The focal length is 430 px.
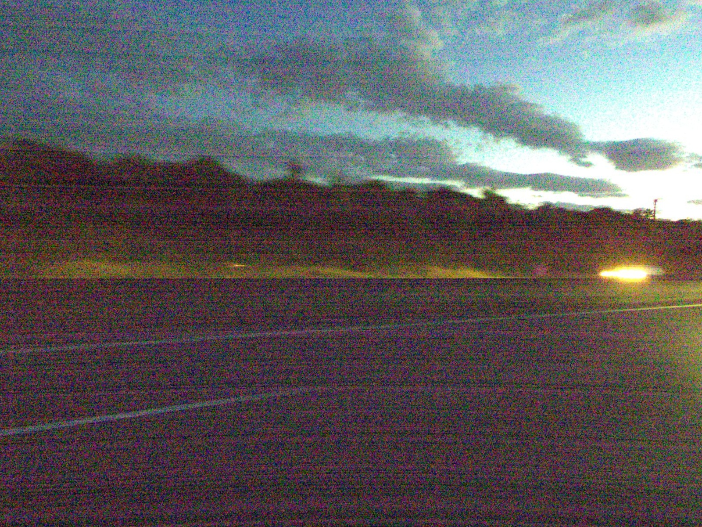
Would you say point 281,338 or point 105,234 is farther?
point 105,234

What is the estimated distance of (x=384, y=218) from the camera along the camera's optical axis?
39820 mm

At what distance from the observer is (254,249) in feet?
107

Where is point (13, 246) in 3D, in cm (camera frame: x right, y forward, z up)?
(-1938, 2589, 92)

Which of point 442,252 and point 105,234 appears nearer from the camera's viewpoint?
point 105,234

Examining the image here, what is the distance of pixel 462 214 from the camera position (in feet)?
148

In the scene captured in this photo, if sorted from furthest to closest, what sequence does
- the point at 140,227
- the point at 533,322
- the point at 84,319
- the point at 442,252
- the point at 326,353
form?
1. the point at 442,252
2. the point at 140,227
3. the point at 533,322
4. the point at 84,319
5. the point at 326,353

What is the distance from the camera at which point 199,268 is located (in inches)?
1097

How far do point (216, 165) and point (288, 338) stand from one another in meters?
33.7

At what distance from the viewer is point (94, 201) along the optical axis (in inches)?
1237

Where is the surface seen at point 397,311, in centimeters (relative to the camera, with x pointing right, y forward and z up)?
(127, 1167, -126)

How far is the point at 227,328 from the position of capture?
9035mm

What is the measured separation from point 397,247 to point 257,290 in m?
30.5

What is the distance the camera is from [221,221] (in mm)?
34698

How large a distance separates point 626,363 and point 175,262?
2697cm

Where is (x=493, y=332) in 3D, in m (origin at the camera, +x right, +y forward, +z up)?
(3.06, 9.10, -1.41)

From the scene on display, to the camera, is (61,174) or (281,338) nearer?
(281,338)

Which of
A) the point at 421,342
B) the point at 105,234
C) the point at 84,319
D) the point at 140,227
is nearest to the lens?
the point at 421,342

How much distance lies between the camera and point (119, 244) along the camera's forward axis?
28542 millimetres

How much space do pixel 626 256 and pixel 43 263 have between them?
6342cm

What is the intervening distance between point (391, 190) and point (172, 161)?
19.5 metres

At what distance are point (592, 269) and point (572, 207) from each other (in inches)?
663

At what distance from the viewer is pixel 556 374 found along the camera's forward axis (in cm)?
571
